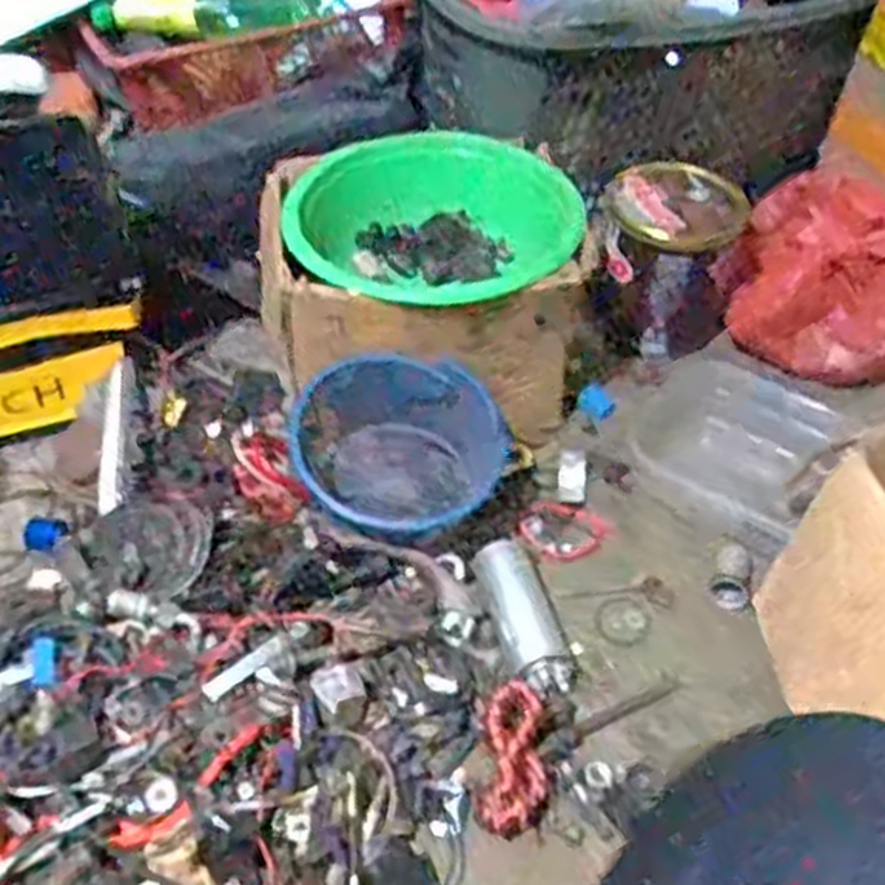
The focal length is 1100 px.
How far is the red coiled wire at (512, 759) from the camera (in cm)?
84.2
